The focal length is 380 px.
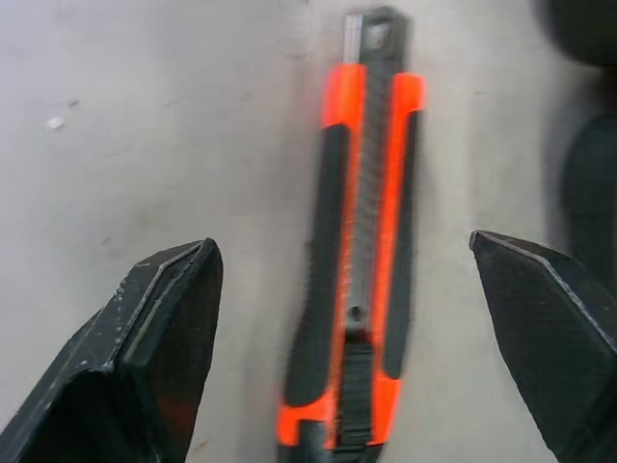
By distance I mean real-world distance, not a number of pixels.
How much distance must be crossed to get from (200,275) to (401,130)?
71mm

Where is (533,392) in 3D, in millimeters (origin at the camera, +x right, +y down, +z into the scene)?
(44, 31, 73)

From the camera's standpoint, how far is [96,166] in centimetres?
10.4

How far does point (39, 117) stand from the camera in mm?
101

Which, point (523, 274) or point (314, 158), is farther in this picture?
point (314, 158)

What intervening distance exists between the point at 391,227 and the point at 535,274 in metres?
0.047

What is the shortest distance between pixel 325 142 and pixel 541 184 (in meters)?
0.079

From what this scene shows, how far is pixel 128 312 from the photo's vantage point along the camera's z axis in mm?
62

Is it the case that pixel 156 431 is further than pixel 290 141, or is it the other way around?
pixel 290 141

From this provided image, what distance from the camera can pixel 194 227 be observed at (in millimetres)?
110

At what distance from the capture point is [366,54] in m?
0.109

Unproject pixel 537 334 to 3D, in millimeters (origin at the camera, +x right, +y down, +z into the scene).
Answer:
(44, 19, 71)

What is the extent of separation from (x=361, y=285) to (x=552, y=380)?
55mm

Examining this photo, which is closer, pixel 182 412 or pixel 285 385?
pixel 182 412

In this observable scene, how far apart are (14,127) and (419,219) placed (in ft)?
0.386

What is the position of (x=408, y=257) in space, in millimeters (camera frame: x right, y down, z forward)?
(31, 8, 117)

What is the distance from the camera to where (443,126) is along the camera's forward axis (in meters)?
0.120

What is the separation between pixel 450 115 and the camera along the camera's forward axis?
0.120 m

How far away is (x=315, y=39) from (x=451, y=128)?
0.166 feet

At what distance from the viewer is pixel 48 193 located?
103 millimetres

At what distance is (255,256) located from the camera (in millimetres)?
113
